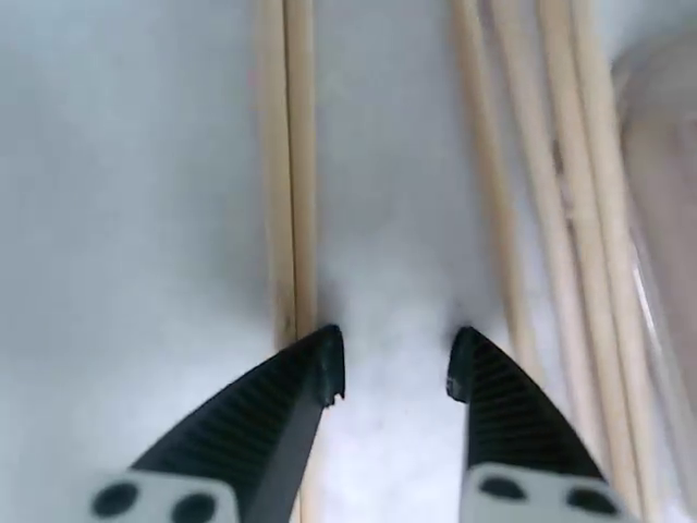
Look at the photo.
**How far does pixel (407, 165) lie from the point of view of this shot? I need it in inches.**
Estimated at 5.1 inches.

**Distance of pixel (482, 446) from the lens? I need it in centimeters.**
8.8 centimeters or so.

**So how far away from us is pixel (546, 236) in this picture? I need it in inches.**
Roughly 5.1 inches.

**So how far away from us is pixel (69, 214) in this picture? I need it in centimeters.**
12.5 centimeters or so.

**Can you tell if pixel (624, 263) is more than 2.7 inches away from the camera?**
yep

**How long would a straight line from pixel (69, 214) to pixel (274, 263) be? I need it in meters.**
Best guess: 0.053 meters.

